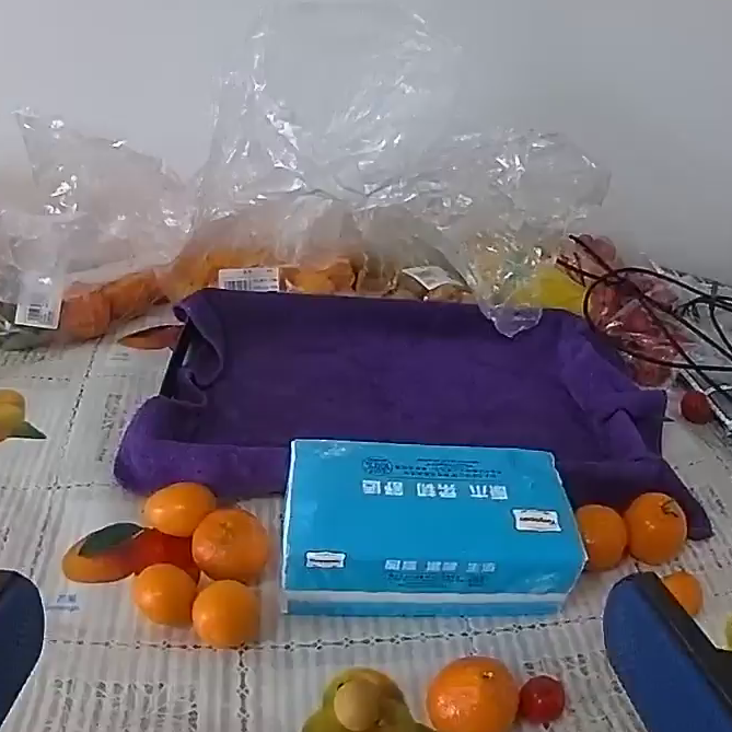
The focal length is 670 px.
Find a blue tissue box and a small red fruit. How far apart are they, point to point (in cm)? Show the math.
Blue tissue box: pixel (388, 531), depth ≈ 32.4 cm
Small red fruit: pixel (541, 698), depth ≈ 29.1 cm
Gap across the image ≈ 10.9 cm
Depth gap = 32.4 − 29.1 = 3.3 cm
Total distance = √(gap across the image² + depth gap²) = √(10.9² + 3.3²) = 11.4 cm
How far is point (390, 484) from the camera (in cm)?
34.8
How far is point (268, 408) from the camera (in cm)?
48.7
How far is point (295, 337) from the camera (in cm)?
56.3
